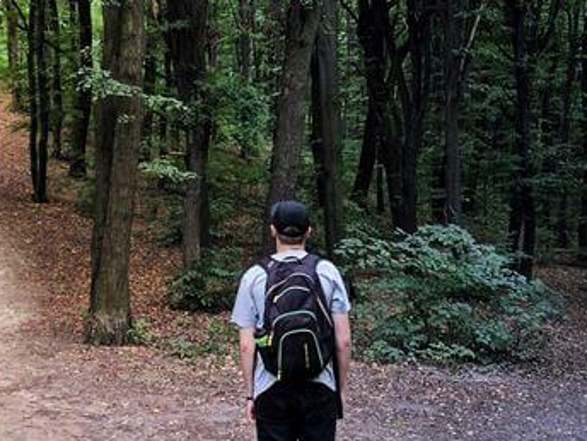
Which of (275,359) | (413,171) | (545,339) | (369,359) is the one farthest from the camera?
(413,171)

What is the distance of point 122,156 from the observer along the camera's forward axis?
11.4 metres

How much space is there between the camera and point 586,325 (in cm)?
1848

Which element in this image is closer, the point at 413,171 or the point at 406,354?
the point at 406,354

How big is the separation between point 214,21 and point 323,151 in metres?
9.39

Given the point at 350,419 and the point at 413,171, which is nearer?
the point at 350,419

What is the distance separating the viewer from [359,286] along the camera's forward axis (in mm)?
14287

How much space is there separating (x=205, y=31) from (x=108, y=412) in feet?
30.0

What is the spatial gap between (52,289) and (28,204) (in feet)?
23.1

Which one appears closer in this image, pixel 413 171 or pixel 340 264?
pixel 340 264

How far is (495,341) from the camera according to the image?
12395 mm

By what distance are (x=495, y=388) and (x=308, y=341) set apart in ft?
24.2

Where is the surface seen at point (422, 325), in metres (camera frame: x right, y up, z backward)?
(1.84, -1.50, -12.42)

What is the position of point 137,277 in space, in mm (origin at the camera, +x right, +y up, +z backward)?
(-2961, -1087, -16609)

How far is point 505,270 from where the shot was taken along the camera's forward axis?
486 inches

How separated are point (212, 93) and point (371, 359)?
6.15m

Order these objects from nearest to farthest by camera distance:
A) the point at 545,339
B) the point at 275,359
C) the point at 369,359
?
the point at 275,359
the point at 369,359
the point at 545,339

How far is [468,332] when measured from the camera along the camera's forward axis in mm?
12448

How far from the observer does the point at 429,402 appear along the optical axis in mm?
10033

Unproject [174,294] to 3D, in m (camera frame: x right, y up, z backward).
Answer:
(-1.96, -1.23, -14.48)

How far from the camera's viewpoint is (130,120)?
11.3 meters

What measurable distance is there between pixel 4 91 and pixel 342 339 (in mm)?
35926

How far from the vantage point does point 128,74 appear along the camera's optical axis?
11.1 meters
